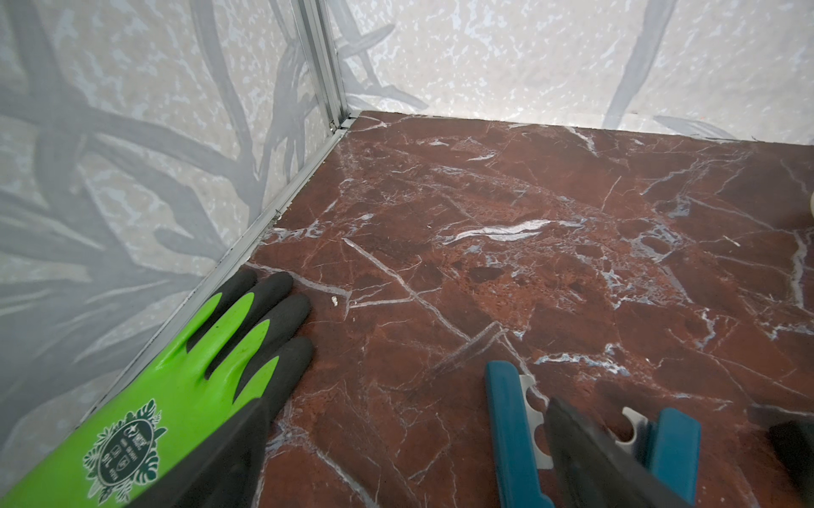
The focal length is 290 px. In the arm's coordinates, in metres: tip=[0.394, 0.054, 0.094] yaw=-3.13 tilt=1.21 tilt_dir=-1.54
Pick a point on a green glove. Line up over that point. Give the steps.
Green glove: at (224, 364)
Where the gripper would land: (414, 460)
Error right in the image ~ -0.116 m
Error up in the image ~ 0.045 m
Image right, in the arm's axes = (cos(yaw), sin(yaw)) = (cos(-3.13), sin(-3.13)) = (-1.000, -0.012)
Image up, in the arm's axes = (-sin(yaw), cos(yaw)) = (0.012, -1.000)
Move = error right * image right + error up * image up = -0.116 * (-1.000, -0.012) + 0.045 * (0.012, -1.000) = (0.117, -0.044) m
New position = tip + move = (0.394, 0.054) + (0.117, -0.044) = (0.511, 0.010) m
Distance to move = sqrt(0.117**2 + (-0.044)**2) = 0.125 m
Lined up before the move (within 0.02 m)? 0.125 >= 0.02, so no
